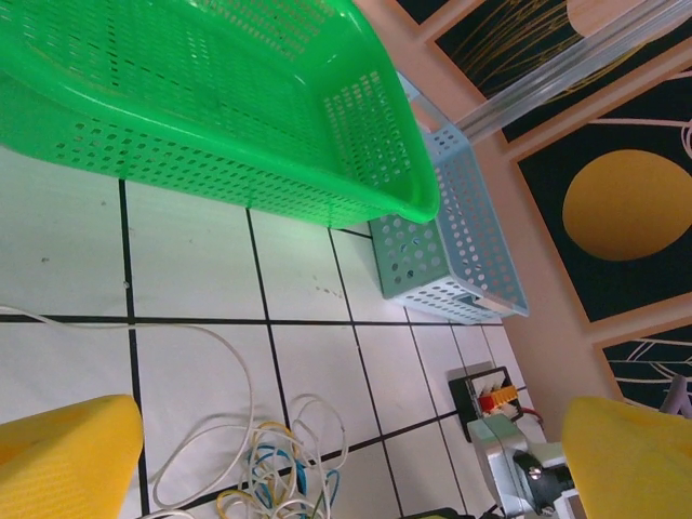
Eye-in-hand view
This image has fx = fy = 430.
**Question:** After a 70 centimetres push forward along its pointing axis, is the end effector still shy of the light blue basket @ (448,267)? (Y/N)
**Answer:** N

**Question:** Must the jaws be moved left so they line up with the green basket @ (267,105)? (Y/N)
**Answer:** Y

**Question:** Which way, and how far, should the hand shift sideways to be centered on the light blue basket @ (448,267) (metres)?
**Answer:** It's 0.093 metres to the right.

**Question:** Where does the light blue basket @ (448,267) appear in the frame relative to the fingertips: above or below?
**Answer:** The light blue basket @ (448,267) appears above the fingertips in the frame.

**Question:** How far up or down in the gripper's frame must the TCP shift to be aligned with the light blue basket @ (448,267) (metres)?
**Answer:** Go 0.108 metres down.

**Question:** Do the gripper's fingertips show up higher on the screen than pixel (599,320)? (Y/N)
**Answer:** N.

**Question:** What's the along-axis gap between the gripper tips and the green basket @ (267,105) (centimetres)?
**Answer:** 37.3 centimetres forward.

